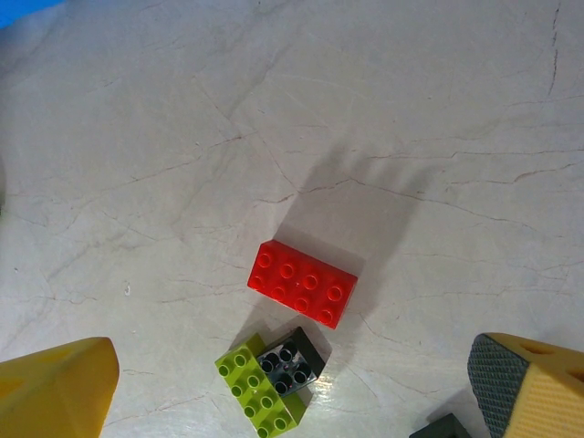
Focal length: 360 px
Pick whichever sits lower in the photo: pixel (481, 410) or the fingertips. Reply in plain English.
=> In the photo, pixel (481, 410) appears lower than the fingertips.
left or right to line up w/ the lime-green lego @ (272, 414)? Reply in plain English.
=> Relative to the end effector, the lime-green lego @ (272, 414) falls on the left.
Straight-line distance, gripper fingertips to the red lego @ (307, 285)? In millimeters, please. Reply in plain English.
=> The distance separating the red lego @ (307, 285) from the fingertips is 125mm.
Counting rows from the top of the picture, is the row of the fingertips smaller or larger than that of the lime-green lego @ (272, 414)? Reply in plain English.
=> The row number is smaller for the fingertips.
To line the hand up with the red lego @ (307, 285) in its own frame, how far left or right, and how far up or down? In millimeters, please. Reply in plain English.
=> To line the gripper up with the red lego @ (307, 285) in its own frame, it should move 10mm to the right and 59mm down.
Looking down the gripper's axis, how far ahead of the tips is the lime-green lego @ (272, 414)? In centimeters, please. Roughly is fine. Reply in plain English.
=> Measured along the approach axis, the fingertips are short of the lime-green lego @ (272, 414) by 9cm.
